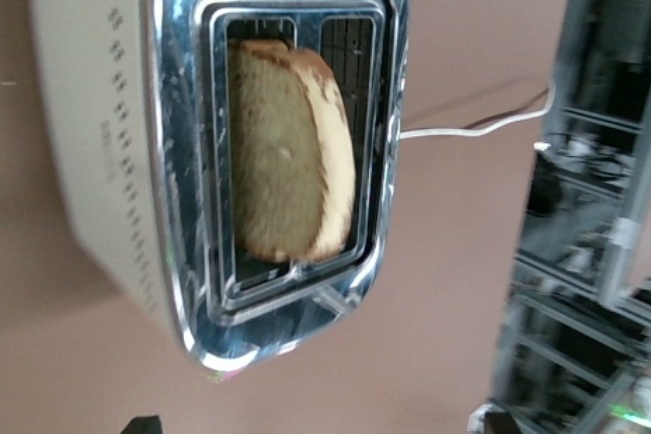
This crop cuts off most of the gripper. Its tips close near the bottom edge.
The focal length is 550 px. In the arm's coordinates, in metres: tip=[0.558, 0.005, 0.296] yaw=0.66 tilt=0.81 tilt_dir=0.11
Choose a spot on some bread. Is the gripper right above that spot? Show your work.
Bread: pixel (288, 155)
Spot straight below the gripper: (40, 155)
Error right in the picture ≈ 0.060 m
Error up in the picture ≈ 0.042 m
Picture right, in the arm's axes = (cos(yaw), sin(yaw)) = (cos(0.66), sin(0.66)) = (0.790, 0.613)
Picture up, in the arm's axes = (-sin(yaw), cos(yaw)) = (-0.613, 0.790)
Move = error right * picture right + error up * picture up = 0.060 * (0.790, 0.613) + 0.042 * (-0.613, 0.790) = (0.022, 0.070) m
Goal = tip + move = (0.558, 0.005) + (0.022, 0.070) = (0.580, 0.075) m
Length of the move = sqrt(0.022^2 + 0.070^2) = 0.073 m
Lined up (within 0.02 m)? 0.073 >= 0.02, so no
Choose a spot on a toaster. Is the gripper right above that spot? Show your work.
Toaster: pixel (105, 155)
Spot straight below the gripper: (40, 155)
Error right in the picture ≈ 0.009 m
Error up in the picture ≈ 0.031 m
Picture right, in the arm's axes = (cos(yaw), sin(yaw)) = (cos(0.66), sin(0.66)) = (0.790, 0.613)
Picture up, in the arm's axes = (-sin(yaw), cos(yaw)) = (-0.613, 0.790)
Move = error right * picture right + error up * picture up = 0.009 * (0.790, 0.613) + 0.031 * (-0.613, 0.790) = (-0.012, 0.030) m
Goal = tip + move = (0.558, 0.005) + (-0.012, 0.030) = (0.546, 0.035) m
Length of the move = sqrt((-0.012)^2 + 0.030^2) = 0.032 m
Lined up (within 0.02 m)? 0.032 >= 0.02, so no
